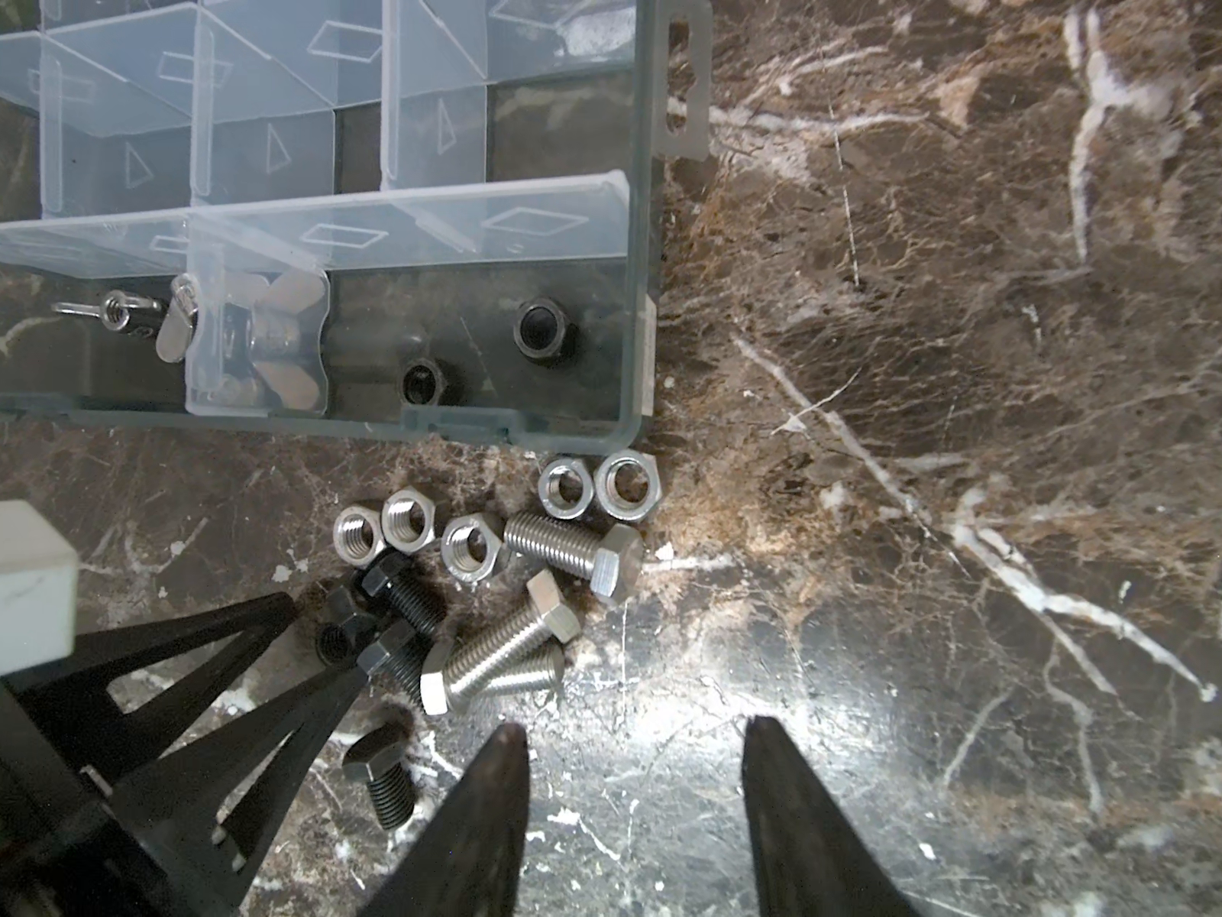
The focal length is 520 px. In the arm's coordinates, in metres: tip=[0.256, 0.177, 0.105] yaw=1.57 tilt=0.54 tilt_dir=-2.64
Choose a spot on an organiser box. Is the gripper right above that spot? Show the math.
Organiser box: at (643, 238)
Going straight down, the gripper lands at: (706, 605)
Error right in the image ≈ -0.010 m
Error up in the image ≈ 0.107 m
Image right, in the arm's axes = (cos(yaw), sin(yaw)) = (cos(1.57), sin(1.57)) = (0.001, 1.000)
Image up, in the arm's axes = (-sin(yaw), cos(yaw)) = (-1.000, 0.001)
Move = error right × image right + error up × image up = -0.010 × (0.001, 1.000) + 0.107 × (-1.000, 0.001) = (-0.107, -0.010) m
Goal = tip + move = (0.256, 0.177) + (-0.107, -0.010) = (0.149, 0.167) m
Length of the move = √((-0.107)² + (-0.010)²) = 0.107 m
Lined up (within 0.02 m)? 0.107 ≥ 0.02, so no
